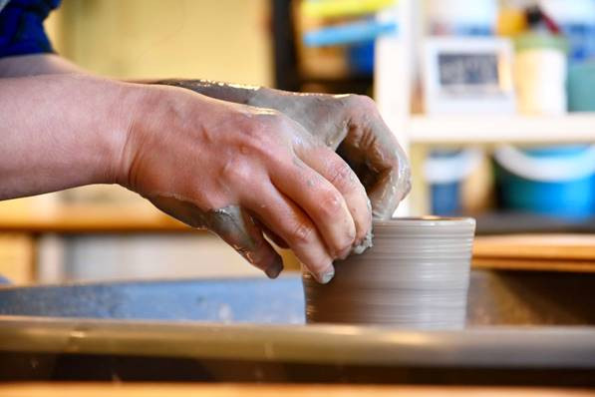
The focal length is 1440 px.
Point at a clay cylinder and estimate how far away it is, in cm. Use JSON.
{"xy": [400, 277], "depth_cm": 98.0}
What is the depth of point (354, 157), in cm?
101.0
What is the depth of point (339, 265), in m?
0.979
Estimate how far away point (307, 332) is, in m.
0.768
